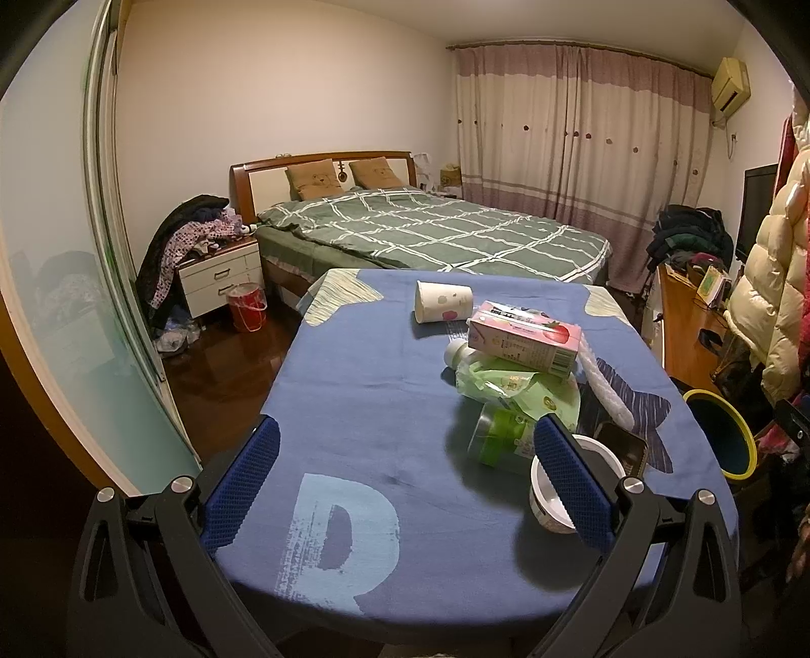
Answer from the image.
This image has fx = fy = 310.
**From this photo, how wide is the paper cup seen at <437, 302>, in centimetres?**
5.8 cm.

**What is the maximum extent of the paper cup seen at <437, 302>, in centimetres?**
9.0 cm.

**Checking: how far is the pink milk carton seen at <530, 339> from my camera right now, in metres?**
0.299 m.

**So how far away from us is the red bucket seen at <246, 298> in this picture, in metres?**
1.751 m.

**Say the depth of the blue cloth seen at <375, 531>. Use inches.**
8.7 in.

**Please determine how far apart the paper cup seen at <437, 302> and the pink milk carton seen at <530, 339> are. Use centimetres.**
19.1 cm.

